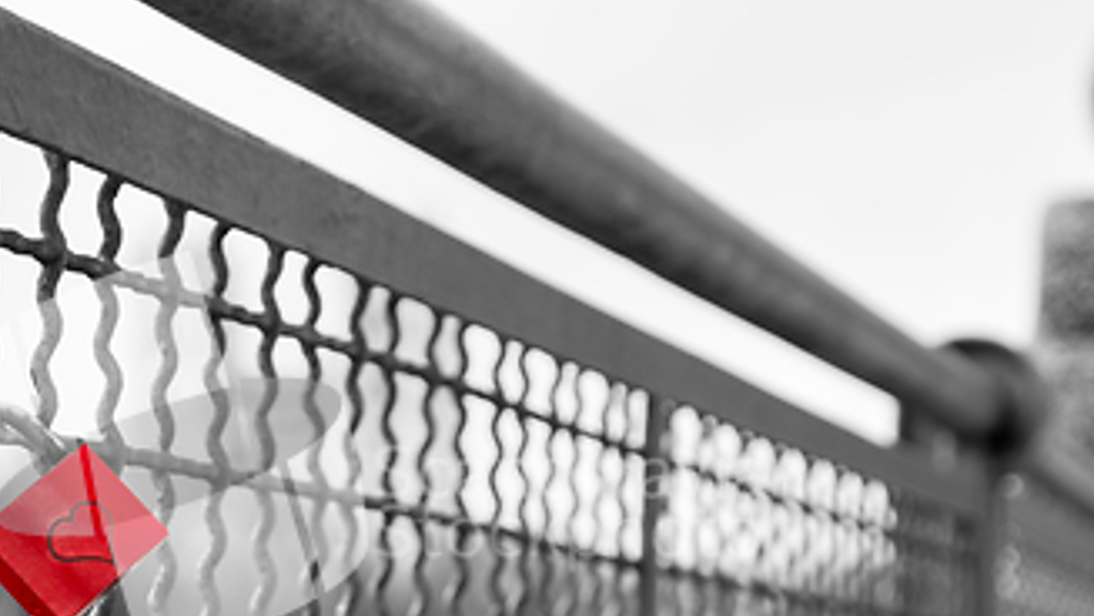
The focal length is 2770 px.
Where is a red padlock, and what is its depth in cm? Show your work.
Pixel: (68, 540)
Edges: (1, 584), (132, 493)
Span in the image = sqrt((132 - 1)^2 + (584 - 493)^2) = 160 px
Physical span ≈ 5.2 cm
Distance = focal length * physical span / span in the image = 2770 * 5.2 / 160 = 90.0 cm
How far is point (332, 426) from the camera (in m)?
1.030
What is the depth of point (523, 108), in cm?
114.4
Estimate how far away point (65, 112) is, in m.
0.907
